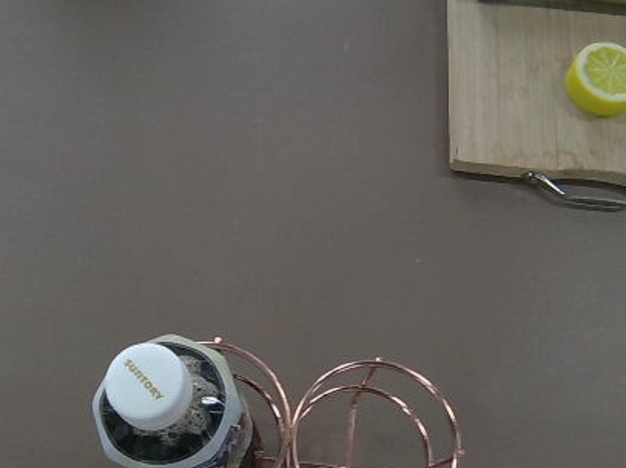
8 cm wide hole, the white cap at (148, 382) pass or not
(Y/N)
Y
